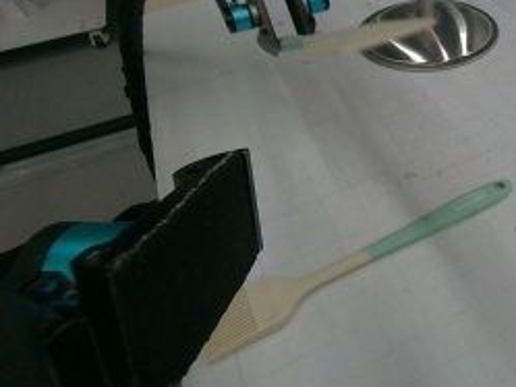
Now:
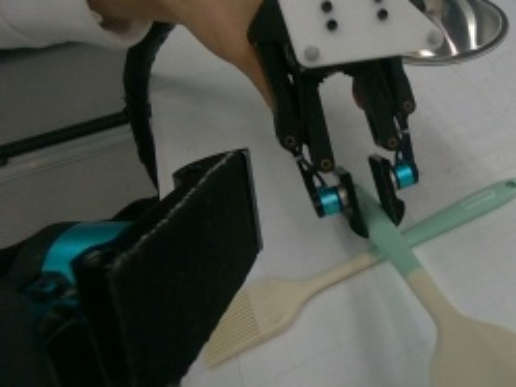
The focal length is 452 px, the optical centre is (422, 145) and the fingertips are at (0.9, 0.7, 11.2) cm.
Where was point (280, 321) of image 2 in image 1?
[277, 318]
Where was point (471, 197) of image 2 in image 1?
[462, 198]
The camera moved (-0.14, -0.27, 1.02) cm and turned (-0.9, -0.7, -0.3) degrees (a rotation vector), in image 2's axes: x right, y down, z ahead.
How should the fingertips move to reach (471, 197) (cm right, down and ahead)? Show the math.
In image 1: (462, 198)
Lens distortion: small
Without the rotation = (462, 198) rotated by (0.9, 0.7, 0.3) degrees = (467, 191)
Parallax in y = 191 − 197 = -6 px, too small to triangulate
Depth by eye ≈ 28.4 cm
Right of the camera = (x − centre x) × depth / focal length = (471 − 422) × 28.4 / 452 = 3.1 cm
Down from the camera = (y − centre y) × depth / focal length = (197 − 145) × 28.4 / 452 = 3.3 cm
From the fingertips = (right, down, depth) − fingertips = (3.1, 3.3, 28.4) − (0.9, 0.7, 11.2) = (2.2, 2.6, 17.2) cm
If I closed now, would that point be between the fingertips? no
